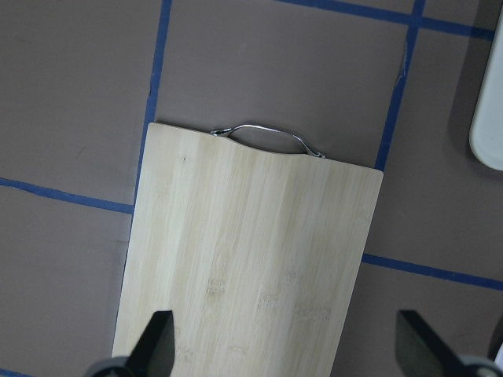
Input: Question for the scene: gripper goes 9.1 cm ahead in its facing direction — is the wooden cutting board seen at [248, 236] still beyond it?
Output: yes
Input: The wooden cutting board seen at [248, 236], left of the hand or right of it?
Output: left
